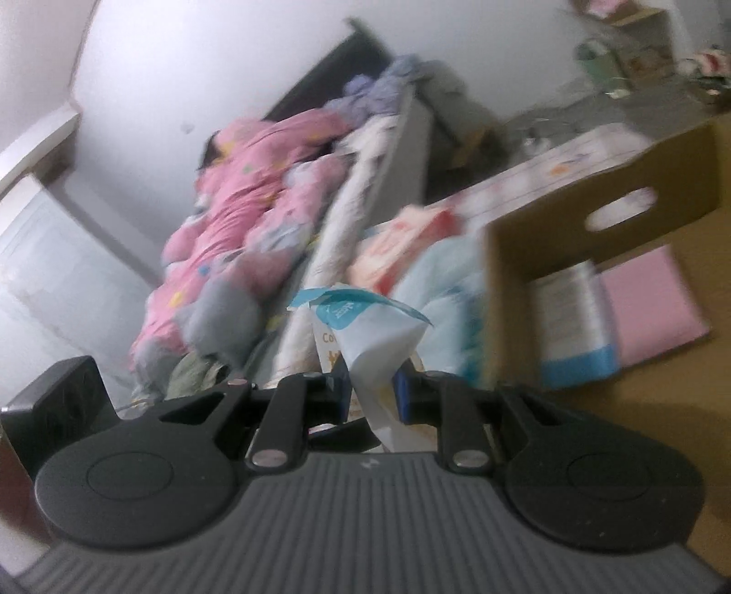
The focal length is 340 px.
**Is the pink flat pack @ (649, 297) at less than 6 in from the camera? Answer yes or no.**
no

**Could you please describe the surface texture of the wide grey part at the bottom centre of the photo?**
Ridged, with fine parallel lines

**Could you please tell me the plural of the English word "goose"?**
Geese

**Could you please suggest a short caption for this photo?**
Robot gripper at work in a bedroom

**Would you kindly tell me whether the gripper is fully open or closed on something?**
Closed on something

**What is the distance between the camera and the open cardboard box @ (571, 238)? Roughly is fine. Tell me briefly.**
Somewhere near 12 in.

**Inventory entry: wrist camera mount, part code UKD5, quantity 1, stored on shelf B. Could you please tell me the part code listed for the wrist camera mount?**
UKD5

